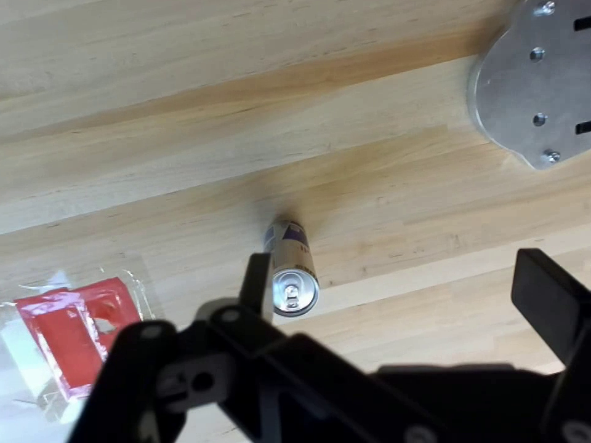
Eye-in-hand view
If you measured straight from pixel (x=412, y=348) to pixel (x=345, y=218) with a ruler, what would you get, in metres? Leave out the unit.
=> 0.208
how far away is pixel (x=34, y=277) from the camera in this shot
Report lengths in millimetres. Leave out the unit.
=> 517
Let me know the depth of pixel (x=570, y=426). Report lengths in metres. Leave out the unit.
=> 0.071
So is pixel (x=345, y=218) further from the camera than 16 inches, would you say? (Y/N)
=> Y
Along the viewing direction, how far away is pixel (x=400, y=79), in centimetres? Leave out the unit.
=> 47.2
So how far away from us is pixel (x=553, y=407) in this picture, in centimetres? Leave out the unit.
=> 7.7
